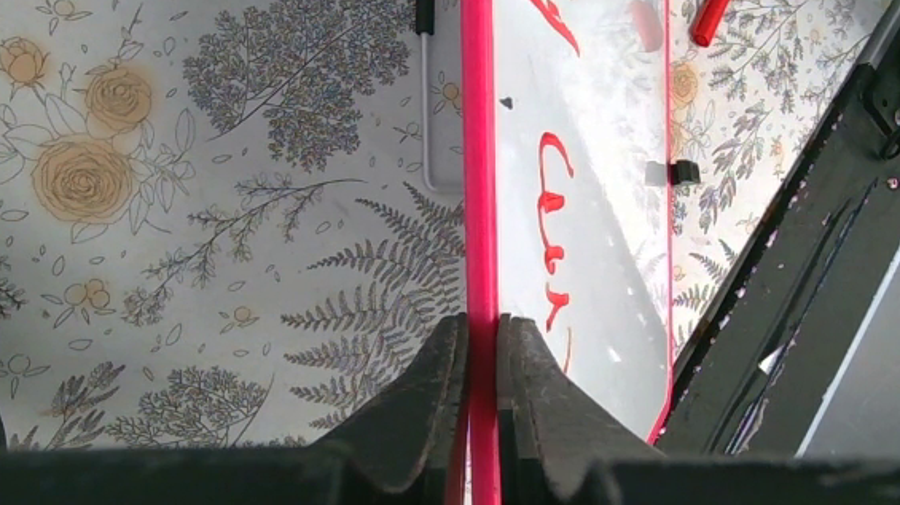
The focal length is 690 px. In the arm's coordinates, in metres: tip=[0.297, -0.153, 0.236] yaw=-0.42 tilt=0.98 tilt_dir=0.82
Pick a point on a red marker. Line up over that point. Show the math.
Red marker: pixel (711, 10)
Where the gripper would land: (306, 294)
Offset right in the image: about 0.263 m
Offset up in the image: about 0.188 m
Image right, in the arm's axes = (cos(yaw), sin(yaw)) = (cos(-0.42), sin(-0.42)) = (0.913, -0.408)
Image up, in the arm's axes = (-sin(yaw), cos(yaw)) = (0.408, 0.913)
Move = offset right * image right + offset up * image up = 0.263 * (0.913, -0.408) + 0.188 * (0.408, 0.913) = (0.317, 0.064) m
Target = tip + move = (0.297, -0.153) + (0.317, 0.064) = (0.614, -0.089) m
Distance to move = sqrt(0.317^2 + 0.064^2) = 0.323 m
Lined up before the move (within 0.02 m)? 0.323 >= 0.02, so no
